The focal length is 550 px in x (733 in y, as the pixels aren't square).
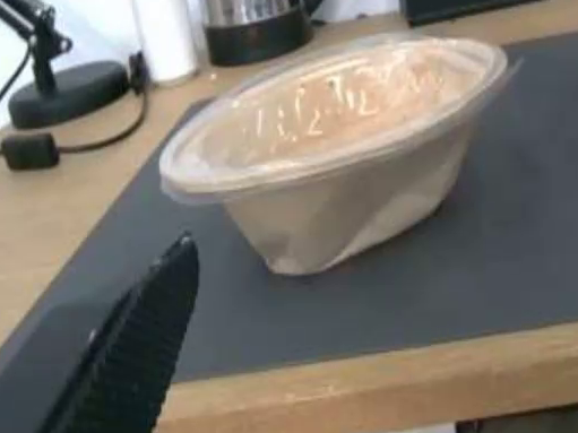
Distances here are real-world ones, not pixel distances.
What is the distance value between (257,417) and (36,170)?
1.450 ft

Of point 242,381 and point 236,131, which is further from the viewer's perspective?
point 236,131

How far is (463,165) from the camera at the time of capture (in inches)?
14.79

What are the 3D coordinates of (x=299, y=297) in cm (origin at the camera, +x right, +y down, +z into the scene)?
(0.7, 3.3, 30.9)

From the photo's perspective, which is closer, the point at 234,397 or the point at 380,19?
the point at 234,397

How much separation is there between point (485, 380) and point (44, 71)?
27.38 inches

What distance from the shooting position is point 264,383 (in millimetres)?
266

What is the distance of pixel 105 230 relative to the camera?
0.456 metres

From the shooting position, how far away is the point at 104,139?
0.620 meters

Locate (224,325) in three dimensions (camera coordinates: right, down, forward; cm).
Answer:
(-3.3, 4.3, 30.9)

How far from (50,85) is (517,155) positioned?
62.1 cm

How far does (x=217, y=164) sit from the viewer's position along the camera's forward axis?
32.4 centimetres

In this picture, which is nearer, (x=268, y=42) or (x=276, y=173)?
(x=276, y=173)

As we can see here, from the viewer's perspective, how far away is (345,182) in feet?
0.892

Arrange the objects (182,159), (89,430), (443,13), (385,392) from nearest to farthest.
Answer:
1. (89,430)
2. (385,392)
3. (182,159)
4. (443,13)

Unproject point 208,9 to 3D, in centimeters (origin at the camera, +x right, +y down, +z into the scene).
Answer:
(-10.7, -21.3, 76.5)

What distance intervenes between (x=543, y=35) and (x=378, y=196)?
0.390 m

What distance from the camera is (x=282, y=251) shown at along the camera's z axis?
0.300 m

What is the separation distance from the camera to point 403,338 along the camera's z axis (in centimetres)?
25.9

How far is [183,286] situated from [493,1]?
2.296 feet

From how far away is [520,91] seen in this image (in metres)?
0.459

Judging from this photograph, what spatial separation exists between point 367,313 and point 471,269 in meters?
0.059

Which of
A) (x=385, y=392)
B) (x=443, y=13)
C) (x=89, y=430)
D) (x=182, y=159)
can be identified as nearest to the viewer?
(x=89, y=430)
